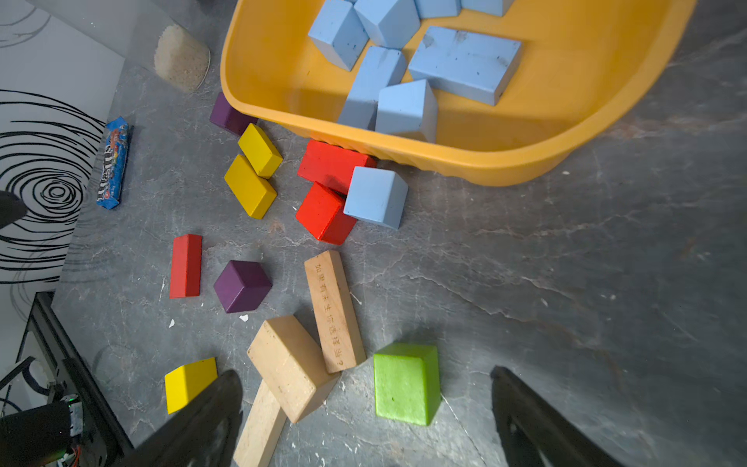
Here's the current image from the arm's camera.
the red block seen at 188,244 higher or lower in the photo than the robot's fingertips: higher
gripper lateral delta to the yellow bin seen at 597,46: right by 12.3 cm
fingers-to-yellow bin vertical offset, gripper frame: up by 10.8 cm
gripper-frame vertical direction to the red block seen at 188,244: down
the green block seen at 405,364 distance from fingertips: 4.9 cm
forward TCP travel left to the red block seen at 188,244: 17.2 cm
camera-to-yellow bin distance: 13.9 cm
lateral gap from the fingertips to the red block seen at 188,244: left by 18.5 cm
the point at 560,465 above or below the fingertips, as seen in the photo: below
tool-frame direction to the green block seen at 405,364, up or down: down
